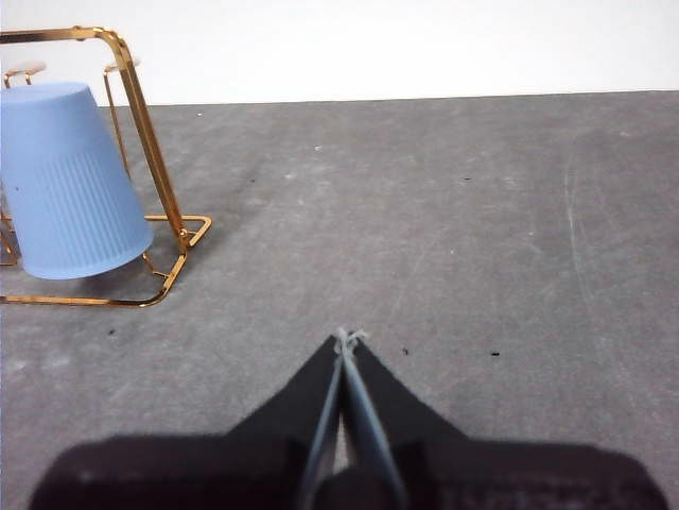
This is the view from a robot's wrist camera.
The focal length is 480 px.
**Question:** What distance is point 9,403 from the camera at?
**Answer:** 27.4cm or so.

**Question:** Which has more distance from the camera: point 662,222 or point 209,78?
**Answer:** Probably point 209,78.

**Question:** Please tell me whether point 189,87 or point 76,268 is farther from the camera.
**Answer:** The more distant is point 189,87.

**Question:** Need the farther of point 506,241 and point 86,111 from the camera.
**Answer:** It's point 506,241.

